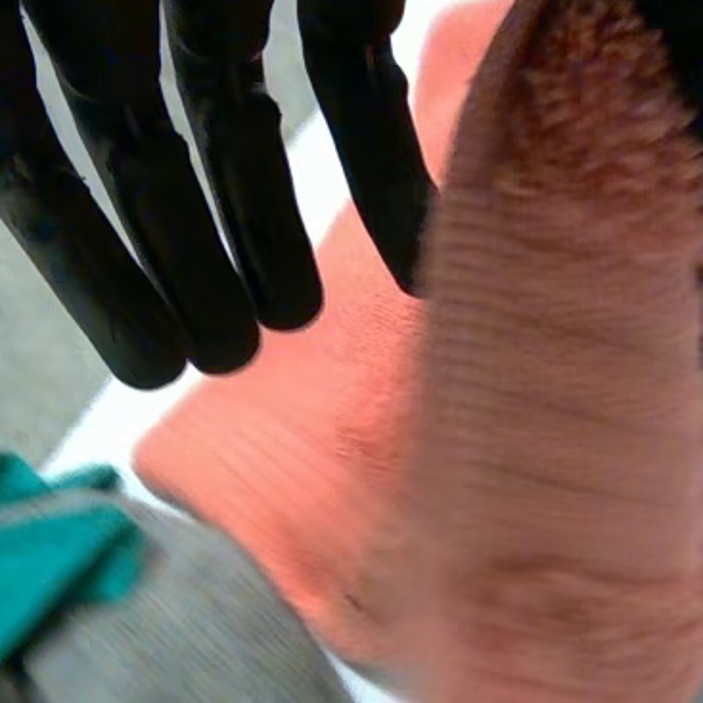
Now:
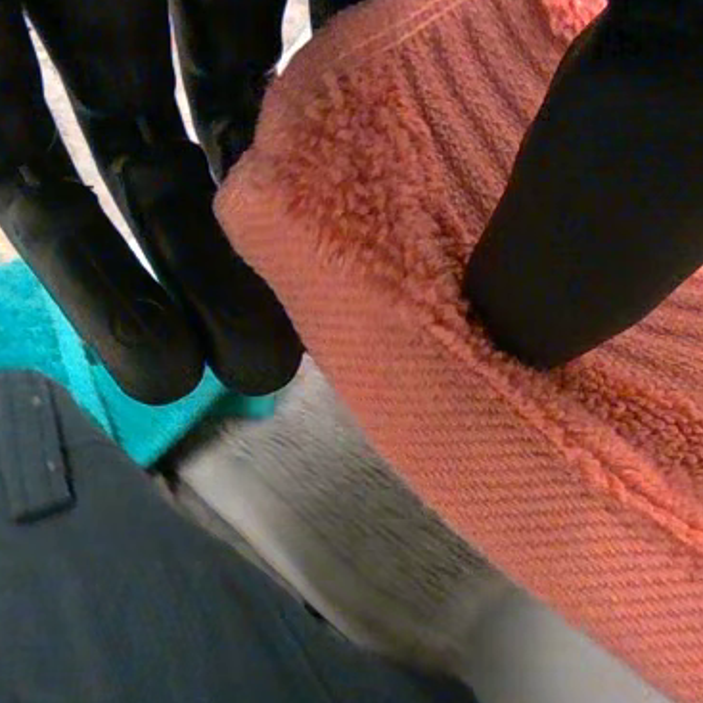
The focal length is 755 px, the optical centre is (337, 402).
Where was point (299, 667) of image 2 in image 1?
out of view
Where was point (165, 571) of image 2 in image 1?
out of view
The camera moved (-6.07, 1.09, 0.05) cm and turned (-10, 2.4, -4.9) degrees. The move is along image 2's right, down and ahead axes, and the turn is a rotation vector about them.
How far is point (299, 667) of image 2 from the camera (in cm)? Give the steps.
Match in image 1: out of view, so can't triangulate
Depth by eye ≈ 15.4 cm
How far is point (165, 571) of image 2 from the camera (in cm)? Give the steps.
Match in image 1: out of view, so can't triangulate
Depth by eye ≈ 16.1 cm
